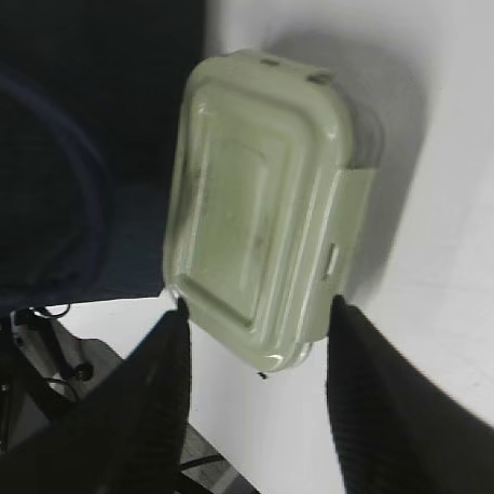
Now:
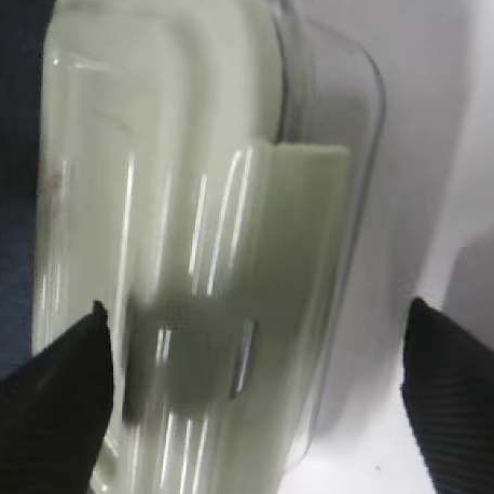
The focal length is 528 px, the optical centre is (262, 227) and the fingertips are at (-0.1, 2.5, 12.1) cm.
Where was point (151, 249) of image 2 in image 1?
[282, 215]
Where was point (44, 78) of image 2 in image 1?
[190, 116]
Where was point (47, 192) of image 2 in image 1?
[189, 179]
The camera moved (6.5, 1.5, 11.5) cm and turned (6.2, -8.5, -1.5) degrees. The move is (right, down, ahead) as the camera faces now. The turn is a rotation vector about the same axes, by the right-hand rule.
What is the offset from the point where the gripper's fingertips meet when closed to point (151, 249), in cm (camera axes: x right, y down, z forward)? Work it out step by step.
In image 1: (282, 215)
Lens distortion: small
Without the rotation = (282, 215) rotated by (-6.2, 8.5, 1.5) degrees = (361, 274)
Shift in x = 361 − 151 = 210 px
Pixels from centre = 361 − 262 = 99 px
Depth = (focal length × move right − pixels from centre × move ahead) / shift = (528 × 6.5 − 99 × 11.5) / 210 = (3432 − 1138.5) / 210 = 2293.5 / 210 = 10.9 cm
Right of the camera = (x − centre x) × depth / focal length = (151 − 262) × 10.9 / 528 = -2.3 cm
Down from the camera = (y − centre y) × depth / focal length = (249 − 227) × 10.9 / 528 = 0.5 cm
Offset = (right, down, depth) − fingertips = (-2.3, 0.5, 10.9) − (-0.1, 2.5, 12.1) = (-2.2, -2.0, -1.2) cm
Would the fingertips close on that exact spot? no
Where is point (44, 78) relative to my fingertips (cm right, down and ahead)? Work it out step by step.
In image 1: (190, 116)
Lens distortion: small
Without the rotation = (190, 116) rotated by (-6.2, 8.5, 1.5) degrees = (271, 175)
Shift in x = 271 − 44 = 227 px
Pixels from centre = 271 − 262 = 9 px
Depth = (focal length × move right − pixels from centre × move ahead) / shift = (528 × 6.5 − 9 × 11.5) / 227 = (3432 − 103.5) / 227 = 3328.5 / 227 = 14.7 cm
Right of the camera = (x − centre x) × depth / focal length = (44 − 262) × 14.7 / 528 = -6.1 cm
Down from the camera = (y − centre y) × depth / focal length = (78 − 227) × 14.7 / 528 = -4.1 cm
Offset = (right, down, depth) − fingertips = (-6.1, -4.1, 14.7) − (-0.1, 2.5, 12.1) = (-6.0, -6.6, 2.6) cm
Would the fingertips close on that exact spot? no
